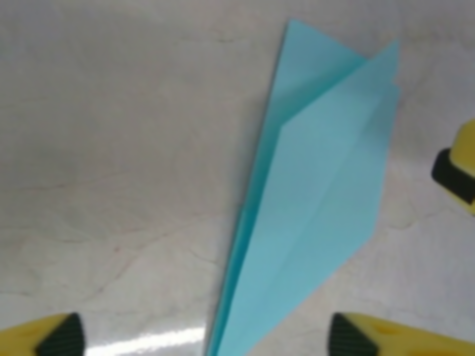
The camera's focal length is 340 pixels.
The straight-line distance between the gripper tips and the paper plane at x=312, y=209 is 5 inches.
